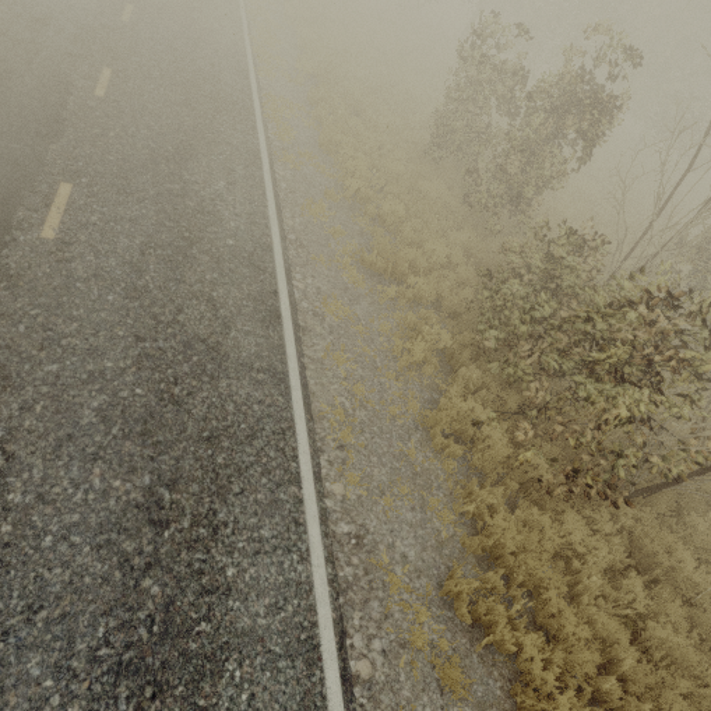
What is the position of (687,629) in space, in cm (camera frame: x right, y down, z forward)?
(479, 396, 661)

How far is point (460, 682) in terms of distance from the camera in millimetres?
4765

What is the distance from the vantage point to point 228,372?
6.28 meters

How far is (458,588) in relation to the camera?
5424 mm

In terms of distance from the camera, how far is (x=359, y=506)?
598cm

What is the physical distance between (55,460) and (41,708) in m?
2.18

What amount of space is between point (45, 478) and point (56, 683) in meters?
1.85

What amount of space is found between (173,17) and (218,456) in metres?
15.3

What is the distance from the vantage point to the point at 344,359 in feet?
24.5

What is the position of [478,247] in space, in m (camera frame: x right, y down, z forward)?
(3.11, -2.74, 11.50)

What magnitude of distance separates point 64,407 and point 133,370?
0.89 m

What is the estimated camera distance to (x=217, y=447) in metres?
5.49

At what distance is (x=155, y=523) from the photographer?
15.3ft

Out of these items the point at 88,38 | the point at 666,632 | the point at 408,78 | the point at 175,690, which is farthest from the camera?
the point at 408,78

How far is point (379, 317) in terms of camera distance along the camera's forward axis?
342 inches

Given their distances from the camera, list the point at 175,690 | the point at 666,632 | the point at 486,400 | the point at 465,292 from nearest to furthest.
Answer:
the point at 175,690, the point at 666,632, the point at 486,400, the point at 465,292

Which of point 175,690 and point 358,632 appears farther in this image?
point 358,632

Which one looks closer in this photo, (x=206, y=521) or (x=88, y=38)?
(x=206, y=521)

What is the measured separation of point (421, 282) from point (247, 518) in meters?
5.96

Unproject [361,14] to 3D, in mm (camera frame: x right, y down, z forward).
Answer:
(270, -18500, 24415)

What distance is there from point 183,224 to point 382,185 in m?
5.90

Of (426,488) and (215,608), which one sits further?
(426,488)

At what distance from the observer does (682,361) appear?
5.98m
